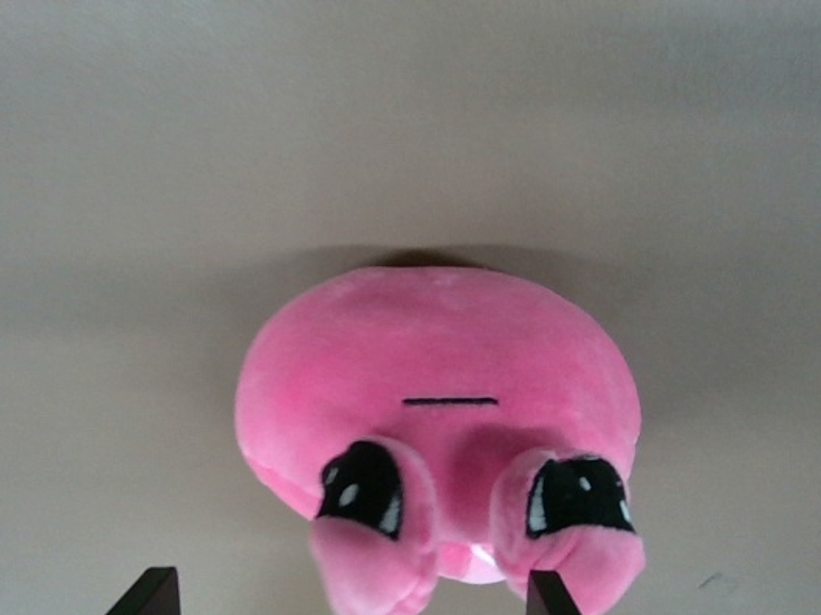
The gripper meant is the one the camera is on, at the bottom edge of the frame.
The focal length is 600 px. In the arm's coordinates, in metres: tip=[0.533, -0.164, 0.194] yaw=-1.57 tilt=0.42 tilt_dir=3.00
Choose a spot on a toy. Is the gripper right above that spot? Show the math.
Toy: pixel (442, 414)
Going straight down, the gripper lands at: (356, 578)
Offset right in the image ≈ 0.025 m
Offset up in the image ≈ 0.015 m
Image right, in the arm's axes = (cos(yaw), sin(yaw)) = (cos(-1.57), sin(-1.57)) = (0.001, -1.000)
Image up, in the arm's axes = (-sin(yaw), cos(yaw)) = (1.000, 0.001)
Move = offset right × image right + offset up × image up = 0.025 × (0.001, -1.000) + 0.015 × (1.000, 0.001) = (0.015, -0.025) m
Target = tip + move = (0.533, -0.164) + (0.015, -0.025) = (0.548, -0.189) m
Distance to move = √(0.015² + (-0.025)²) = 0.029 m
Lined up (within 0.02 m)? 0.029 ≥ 0.02, so no
